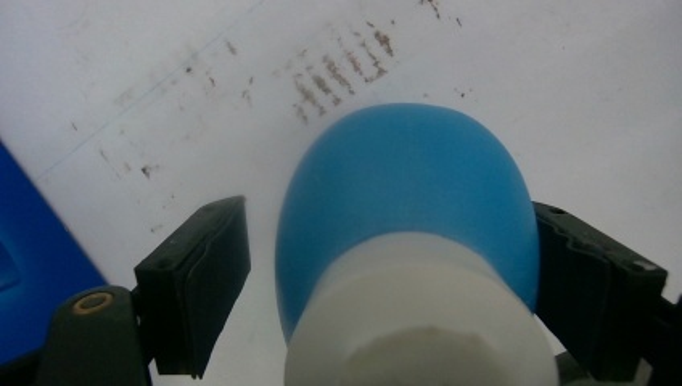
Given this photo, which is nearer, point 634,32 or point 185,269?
point 185,269

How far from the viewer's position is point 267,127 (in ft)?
0.741

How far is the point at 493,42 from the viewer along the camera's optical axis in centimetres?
20.2

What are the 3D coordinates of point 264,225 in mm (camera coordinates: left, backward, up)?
(53, -240, -22)

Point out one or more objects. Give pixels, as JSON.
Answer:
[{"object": "white cap", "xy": [419, 320]}, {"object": "blue bottle", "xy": [407, 200]}]

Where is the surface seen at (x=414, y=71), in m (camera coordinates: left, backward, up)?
(-0.044, -0.210, 0.073)

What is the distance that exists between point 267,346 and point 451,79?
0.225 meters

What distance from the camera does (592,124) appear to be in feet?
0.675

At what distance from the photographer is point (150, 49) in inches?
8.78

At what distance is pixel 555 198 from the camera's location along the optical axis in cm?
21.7

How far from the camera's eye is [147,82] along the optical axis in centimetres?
22.8

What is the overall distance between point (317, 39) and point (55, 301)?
0.775 feet

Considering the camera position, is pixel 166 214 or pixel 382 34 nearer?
pixel 382 34

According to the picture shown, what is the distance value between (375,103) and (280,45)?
68 millimetres

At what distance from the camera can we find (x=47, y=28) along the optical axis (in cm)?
22.7

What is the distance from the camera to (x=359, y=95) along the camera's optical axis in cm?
21.6

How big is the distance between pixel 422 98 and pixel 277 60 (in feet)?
0.303

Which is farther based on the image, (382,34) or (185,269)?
(382,34)
